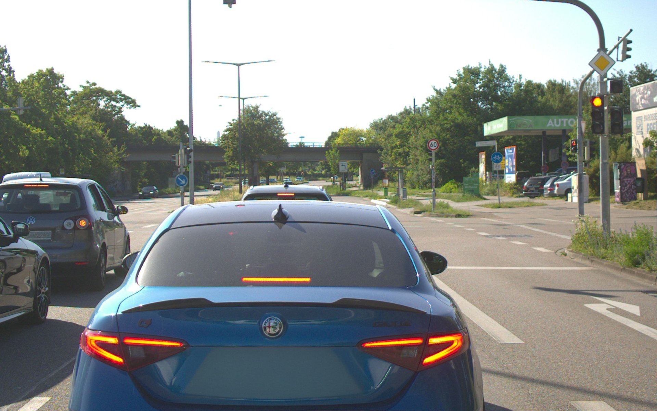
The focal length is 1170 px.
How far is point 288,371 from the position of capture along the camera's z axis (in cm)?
466

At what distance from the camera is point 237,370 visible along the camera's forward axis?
4421mm

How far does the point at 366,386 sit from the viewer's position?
4.65 meters

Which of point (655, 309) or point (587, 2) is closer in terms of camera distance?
point (655, 309)

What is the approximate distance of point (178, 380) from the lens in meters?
4.62

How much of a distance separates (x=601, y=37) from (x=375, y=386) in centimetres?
2117

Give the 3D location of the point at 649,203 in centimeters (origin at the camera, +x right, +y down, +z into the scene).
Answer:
(1486, 9, 5381)

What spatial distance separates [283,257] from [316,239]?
1.09 ft

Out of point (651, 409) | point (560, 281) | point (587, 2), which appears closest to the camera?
point (651, 409)

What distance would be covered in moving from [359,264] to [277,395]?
0.82 m

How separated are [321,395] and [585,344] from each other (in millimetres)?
7347

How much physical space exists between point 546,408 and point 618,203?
1980 inches

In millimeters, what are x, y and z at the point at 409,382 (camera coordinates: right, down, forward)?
(329, 708, 4624)

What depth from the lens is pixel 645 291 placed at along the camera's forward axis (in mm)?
17233

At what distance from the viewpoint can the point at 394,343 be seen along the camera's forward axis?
4.56 m

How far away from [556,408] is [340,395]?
397 cm

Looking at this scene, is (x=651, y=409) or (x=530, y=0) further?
(x=530, y=0)

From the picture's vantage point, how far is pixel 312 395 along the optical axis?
15.1 feet

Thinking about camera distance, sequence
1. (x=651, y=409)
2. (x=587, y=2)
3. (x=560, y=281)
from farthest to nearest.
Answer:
(x=587, y=2) → (x=560, y=281) → (x=651, y=409)

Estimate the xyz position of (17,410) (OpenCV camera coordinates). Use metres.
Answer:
(-2.06, 1.39, 7.83)

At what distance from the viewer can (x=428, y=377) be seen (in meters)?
4.59

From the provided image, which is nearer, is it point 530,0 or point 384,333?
point 384,333

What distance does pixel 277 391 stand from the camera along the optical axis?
4595 millimetres
